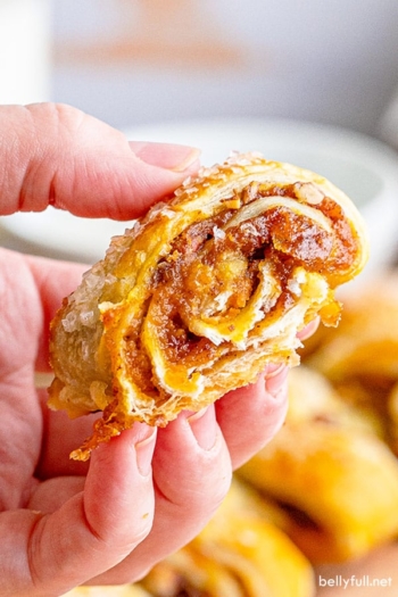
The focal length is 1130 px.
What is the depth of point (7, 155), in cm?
24.0
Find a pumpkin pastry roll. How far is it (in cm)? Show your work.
Pixel: (204, 295)
Edges: (51, 406), (340, 192)
Span in pixels = √((340 - 51)² + (406 - 192)²) = 360 px
Actual span ≈ 6.8 cm
Distance from the camera = focal length × actual span / span in pixels = 1130 × 6.8 / 360 = 21.3 cm
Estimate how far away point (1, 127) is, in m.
0.239
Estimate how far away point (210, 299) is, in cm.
21.1
